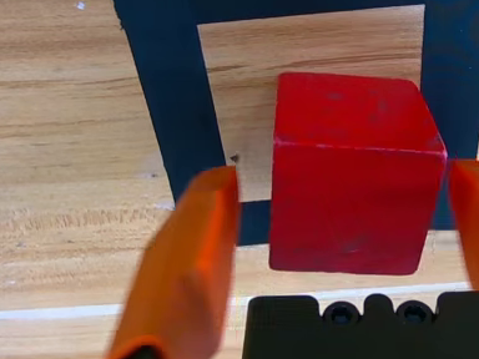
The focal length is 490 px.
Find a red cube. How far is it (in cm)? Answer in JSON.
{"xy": [358, 168], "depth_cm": 10.9}
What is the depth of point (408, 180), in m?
0.11
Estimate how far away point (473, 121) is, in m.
0.15
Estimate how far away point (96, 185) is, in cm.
16.3
